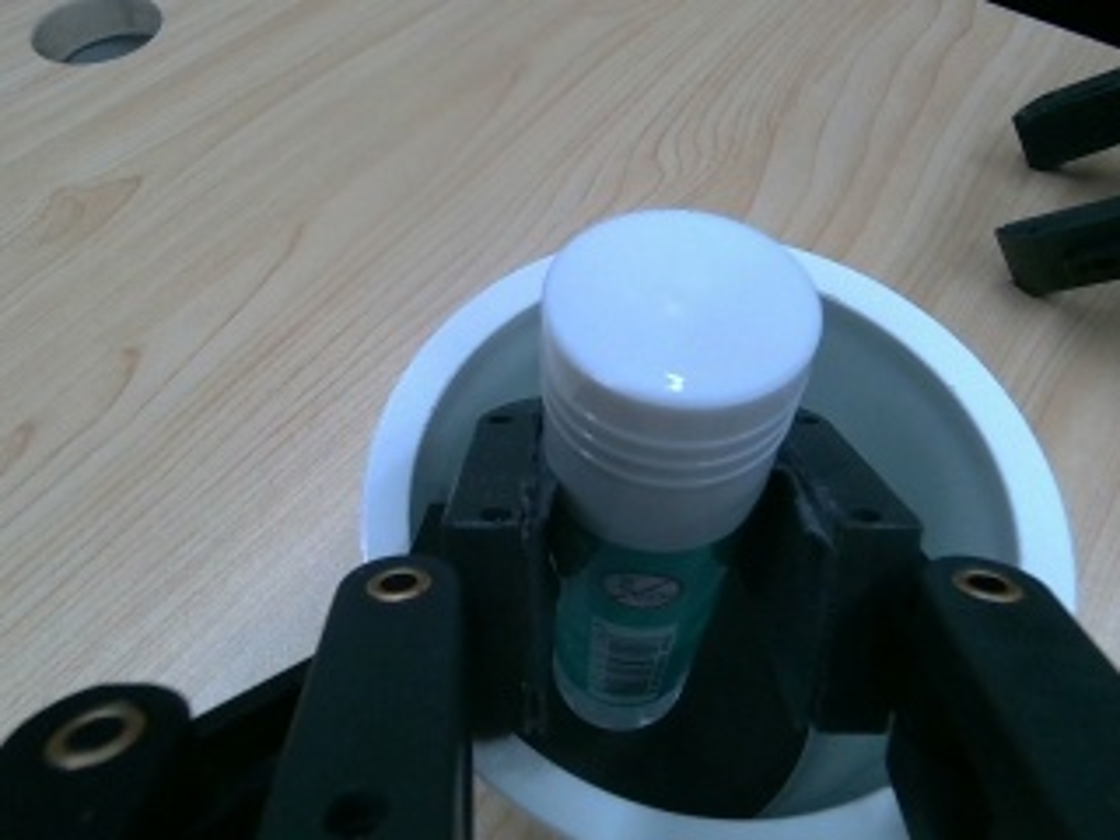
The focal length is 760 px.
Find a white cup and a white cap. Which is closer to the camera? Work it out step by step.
White cup: pixel (953, 372), depth ≈ 10.5 cm
White cap: pixel (677, 372), depth ≈ 6.6 cm
Compare the depths: 6.6 < 10.5
Closer: white cap
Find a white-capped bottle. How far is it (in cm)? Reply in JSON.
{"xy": [677, 435], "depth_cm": 6.8}
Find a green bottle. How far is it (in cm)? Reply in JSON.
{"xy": [635, 607], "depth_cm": 9.4}
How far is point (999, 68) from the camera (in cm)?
30.2
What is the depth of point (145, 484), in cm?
19.7
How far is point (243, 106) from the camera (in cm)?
28.0
